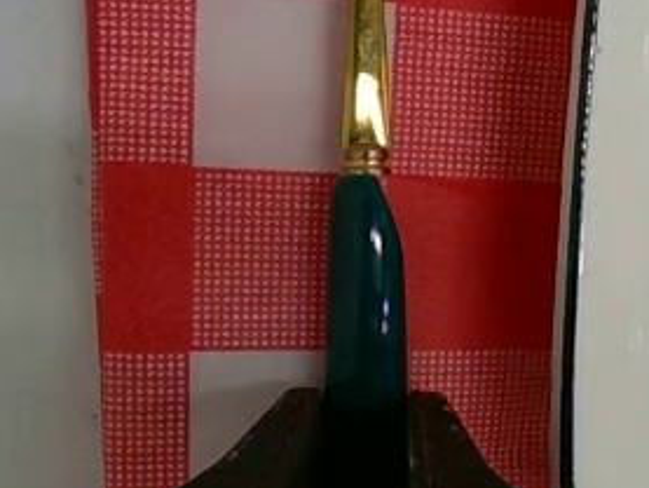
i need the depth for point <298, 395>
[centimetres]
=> 14.2 centimetres
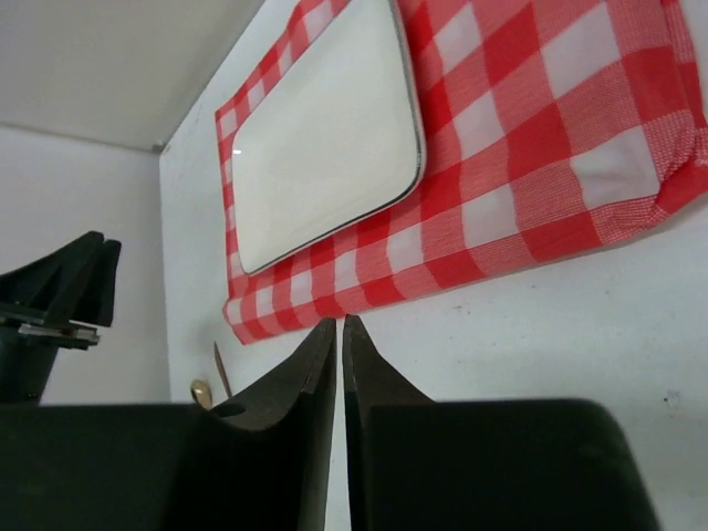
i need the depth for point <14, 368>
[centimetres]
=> 34.0 centimetres
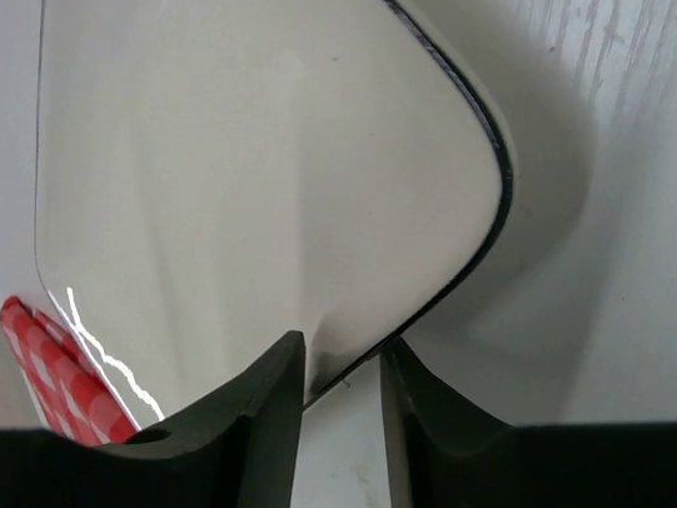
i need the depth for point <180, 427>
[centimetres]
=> 7.8 centimetres
